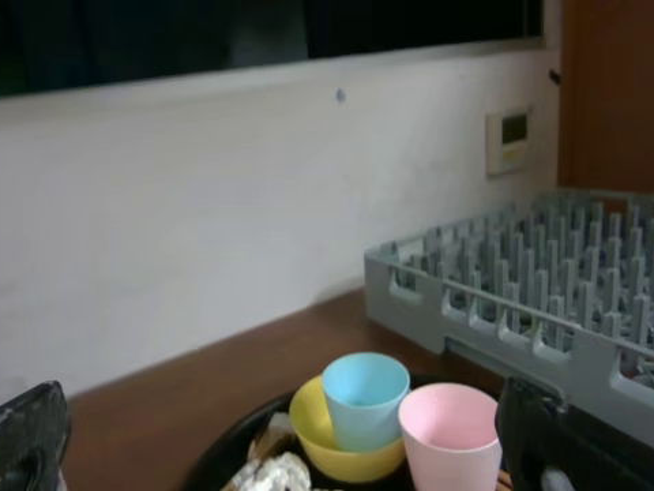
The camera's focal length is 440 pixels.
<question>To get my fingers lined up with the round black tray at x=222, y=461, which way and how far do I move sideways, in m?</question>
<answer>left 0.061</answer>
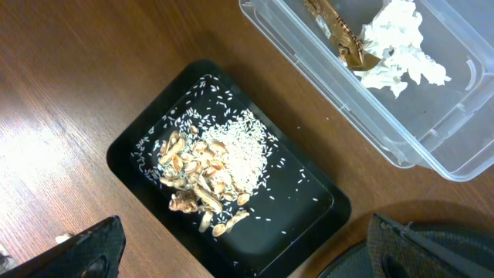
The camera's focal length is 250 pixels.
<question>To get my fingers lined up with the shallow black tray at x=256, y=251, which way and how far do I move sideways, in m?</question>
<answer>right 0.012</answer>
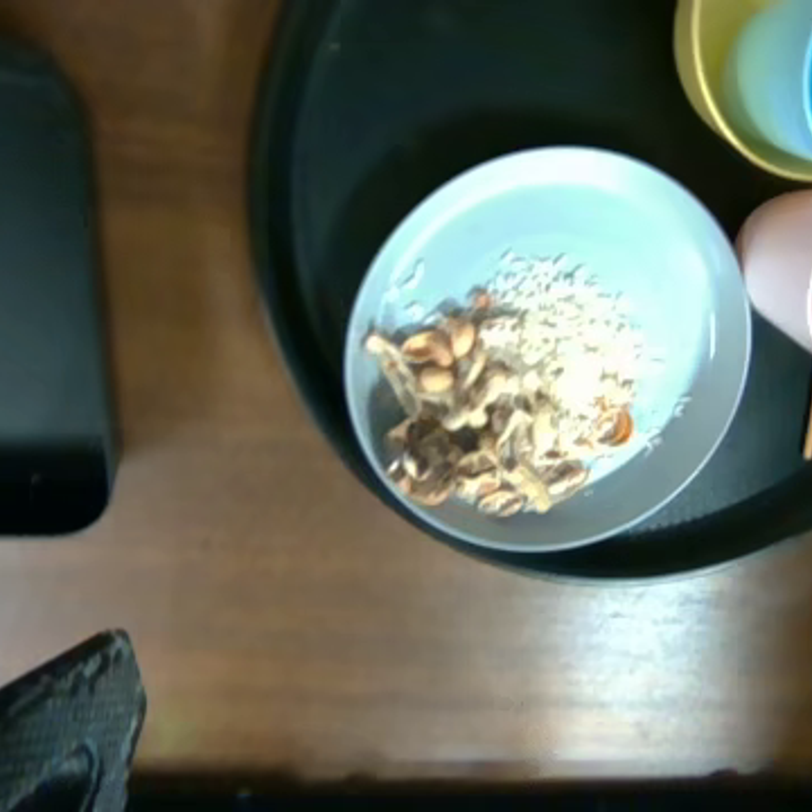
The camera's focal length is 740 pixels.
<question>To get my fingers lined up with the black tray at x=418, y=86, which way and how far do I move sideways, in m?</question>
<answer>left 0.028</answer>
